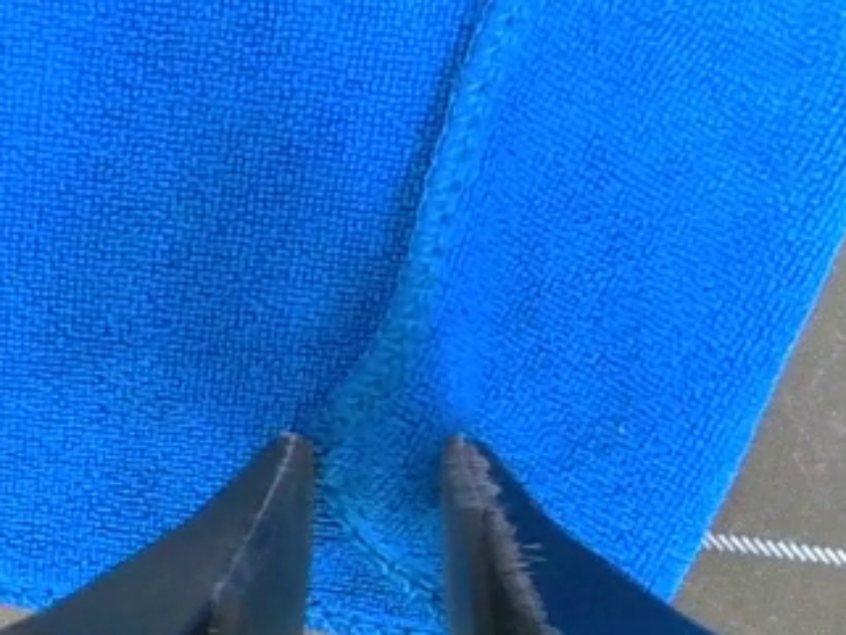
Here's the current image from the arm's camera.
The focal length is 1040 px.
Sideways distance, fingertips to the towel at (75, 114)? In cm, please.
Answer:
left: 4.1 centimeters
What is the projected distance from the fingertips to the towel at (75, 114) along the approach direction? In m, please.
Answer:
0.032 meters
